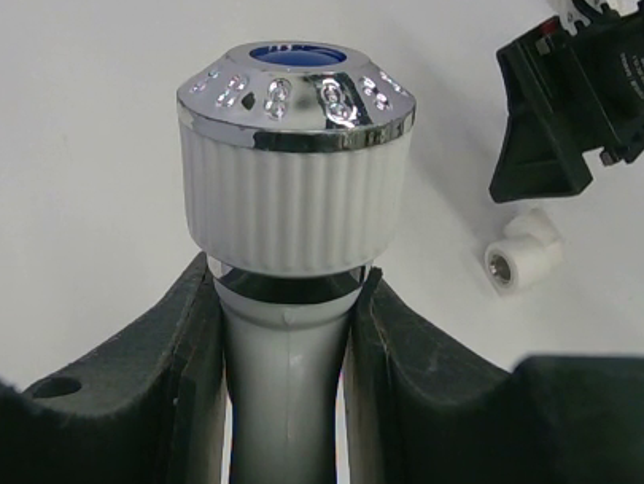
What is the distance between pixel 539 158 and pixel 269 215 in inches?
13.35

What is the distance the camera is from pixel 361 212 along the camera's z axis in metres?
0.094

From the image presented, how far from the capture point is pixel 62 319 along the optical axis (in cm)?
39.2

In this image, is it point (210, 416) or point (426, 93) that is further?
point (426, 93)

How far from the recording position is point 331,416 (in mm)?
117

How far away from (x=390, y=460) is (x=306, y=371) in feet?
0.134

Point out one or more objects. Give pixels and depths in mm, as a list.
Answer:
- white faucet (294, 148): 84 mm
- elbow fitting (520, 258): 443 mm

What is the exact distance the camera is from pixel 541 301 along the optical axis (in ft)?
1.521

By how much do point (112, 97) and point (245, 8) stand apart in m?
0.155

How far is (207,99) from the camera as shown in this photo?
8.7cm

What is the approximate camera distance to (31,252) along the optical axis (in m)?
0.407

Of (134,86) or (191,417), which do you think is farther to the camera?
(134,86)

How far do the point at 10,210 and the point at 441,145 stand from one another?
13.07 inches

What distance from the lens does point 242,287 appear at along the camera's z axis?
4.01 inches

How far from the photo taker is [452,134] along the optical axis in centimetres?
52.3

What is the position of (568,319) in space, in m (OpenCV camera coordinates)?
(0.178, 0.055, 0.462)

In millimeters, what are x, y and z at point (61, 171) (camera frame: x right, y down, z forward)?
(-188, -51, 439)

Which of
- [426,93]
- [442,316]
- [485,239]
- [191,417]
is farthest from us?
[426,93]
